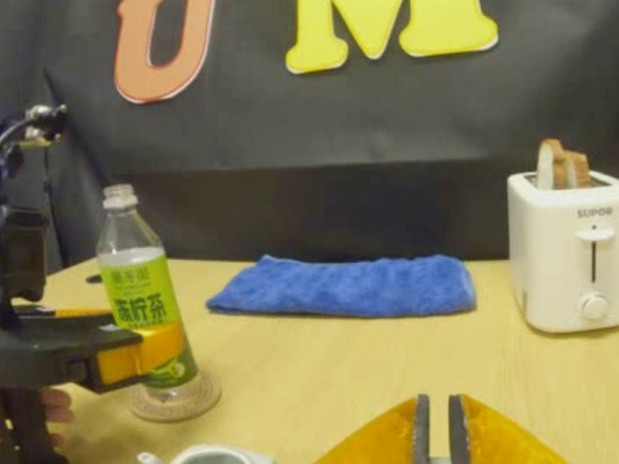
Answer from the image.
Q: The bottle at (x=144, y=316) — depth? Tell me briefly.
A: Around 373mm.
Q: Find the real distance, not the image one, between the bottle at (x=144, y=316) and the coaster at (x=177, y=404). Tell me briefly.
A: About 102mm, straight-line.
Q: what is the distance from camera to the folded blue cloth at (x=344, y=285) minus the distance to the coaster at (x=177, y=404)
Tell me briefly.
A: The gap is 243mm.
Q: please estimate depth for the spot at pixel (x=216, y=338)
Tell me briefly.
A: That's 550mm.
